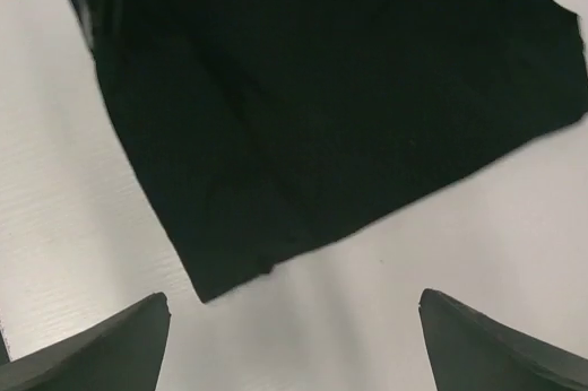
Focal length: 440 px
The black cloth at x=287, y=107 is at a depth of 31.5 centimeters.
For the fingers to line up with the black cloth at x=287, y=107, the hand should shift 0.2 centimeters left.
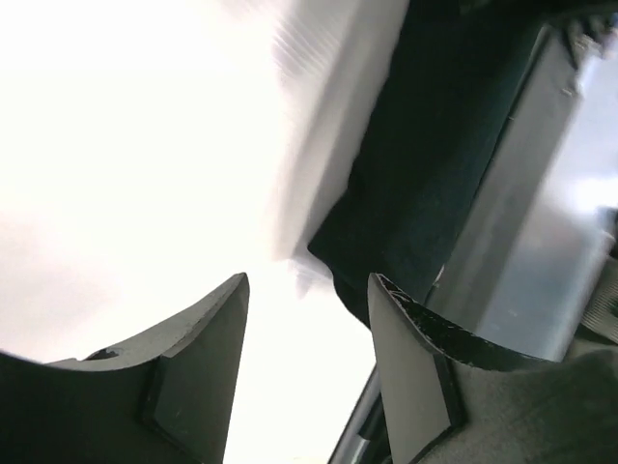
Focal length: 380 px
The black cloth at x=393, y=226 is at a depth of 26.0 centimeters.
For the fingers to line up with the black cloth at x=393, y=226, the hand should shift 5.8 centimeters right.
